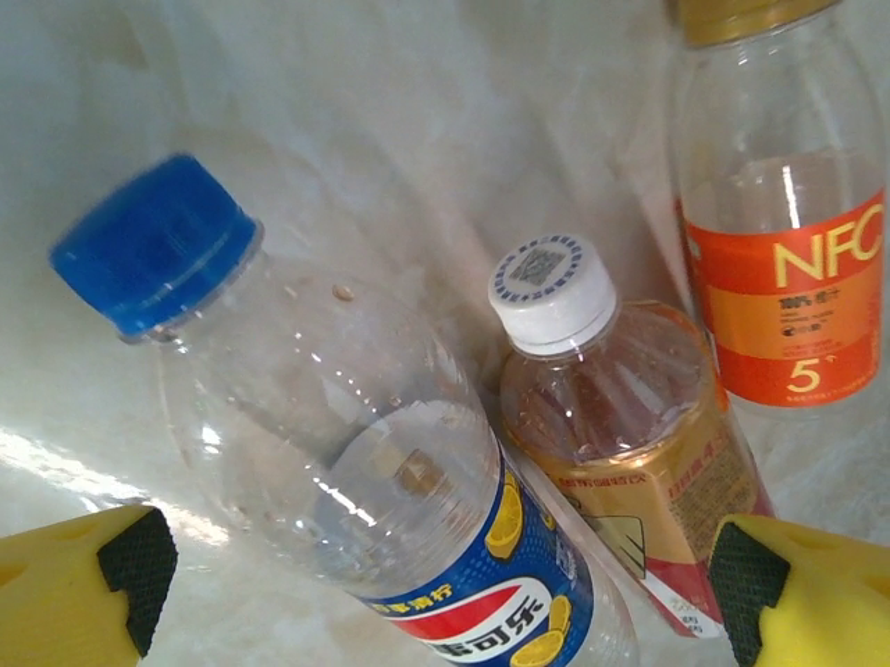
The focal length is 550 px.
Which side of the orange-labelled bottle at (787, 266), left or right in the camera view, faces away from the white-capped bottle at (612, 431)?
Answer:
right
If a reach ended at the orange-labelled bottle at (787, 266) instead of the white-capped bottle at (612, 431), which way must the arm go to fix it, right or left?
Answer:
left
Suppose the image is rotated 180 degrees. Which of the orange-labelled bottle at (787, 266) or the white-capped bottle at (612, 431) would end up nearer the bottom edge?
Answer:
the orange-labelled bottle
